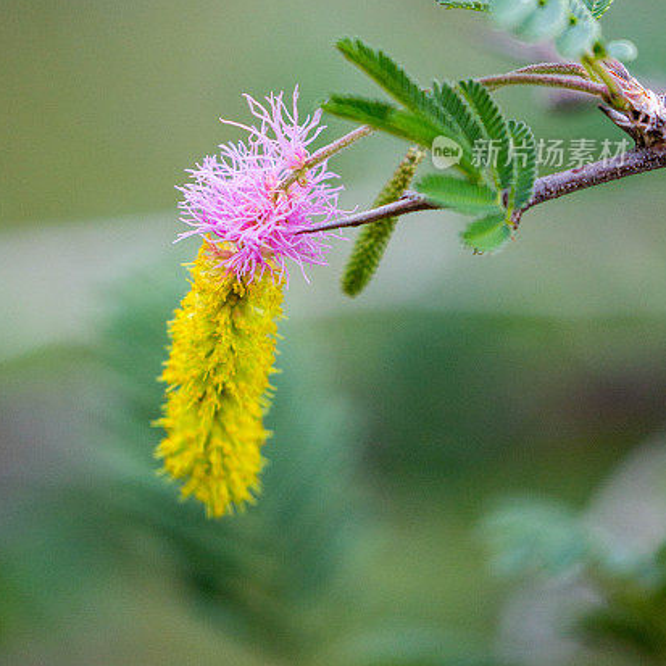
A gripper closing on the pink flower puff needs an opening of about 0.7 inches.
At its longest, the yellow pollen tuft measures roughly 1.2 inches.
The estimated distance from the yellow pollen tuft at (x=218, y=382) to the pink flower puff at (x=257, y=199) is 0.8 inches.
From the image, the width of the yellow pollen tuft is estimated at 0.5 inches.
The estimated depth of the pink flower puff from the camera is 6.4 inches.
